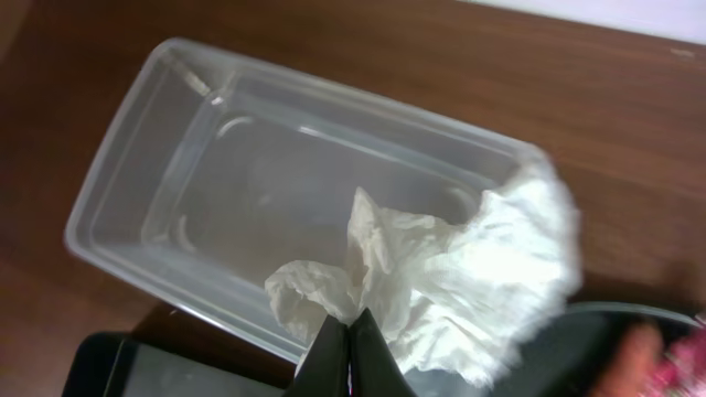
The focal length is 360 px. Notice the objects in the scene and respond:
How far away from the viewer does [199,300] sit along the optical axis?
0.879ft

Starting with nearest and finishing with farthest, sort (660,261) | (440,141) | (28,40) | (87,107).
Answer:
(440,141)
(660,261)
(87,107)
(28,40)

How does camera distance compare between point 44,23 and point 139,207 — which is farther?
point 44,23

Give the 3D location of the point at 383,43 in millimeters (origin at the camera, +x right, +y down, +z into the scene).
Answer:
(32, -168, 385)

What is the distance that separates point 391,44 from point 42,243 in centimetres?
44.2

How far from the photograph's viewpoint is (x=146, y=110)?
0.988ft

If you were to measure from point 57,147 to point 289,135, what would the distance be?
28.5 cm

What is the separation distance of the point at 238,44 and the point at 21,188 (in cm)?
30.4

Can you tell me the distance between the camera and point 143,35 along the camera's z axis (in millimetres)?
433

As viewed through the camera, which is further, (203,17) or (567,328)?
(203,17)

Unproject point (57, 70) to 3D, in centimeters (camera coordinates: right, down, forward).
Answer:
(-36.9, -16.1, 44.1)

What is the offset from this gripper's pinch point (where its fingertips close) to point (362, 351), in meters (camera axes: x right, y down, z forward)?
(0.003, -0.004, -0.027)

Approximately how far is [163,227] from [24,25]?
35.5 cm

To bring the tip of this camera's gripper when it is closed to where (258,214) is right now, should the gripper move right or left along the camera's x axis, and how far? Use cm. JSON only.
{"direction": "left", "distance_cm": 9.6}

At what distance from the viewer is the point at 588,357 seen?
0.297 m

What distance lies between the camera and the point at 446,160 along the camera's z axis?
329mm

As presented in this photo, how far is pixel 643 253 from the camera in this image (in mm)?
310

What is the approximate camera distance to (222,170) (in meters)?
0.379

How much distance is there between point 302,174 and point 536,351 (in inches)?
10.49

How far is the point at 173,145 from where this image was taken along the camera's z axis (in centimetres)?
35.6

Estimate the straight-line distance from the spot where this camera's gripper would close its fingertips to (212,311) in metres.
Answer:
0.196

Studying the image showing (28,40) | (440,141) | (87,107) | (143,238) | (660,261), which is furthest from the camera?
(28,40)

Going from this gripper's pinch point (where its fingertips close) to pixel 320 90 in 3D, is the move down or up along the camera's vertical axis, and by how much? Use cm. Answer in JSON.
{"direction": "up", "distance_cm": 11.8}

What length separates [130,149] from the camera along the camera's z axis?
0.984ft

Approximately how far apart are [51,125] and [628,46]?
63.9 cm

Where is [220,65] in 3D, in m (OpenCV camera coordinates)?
(-0.124, -0.124, 0.329)
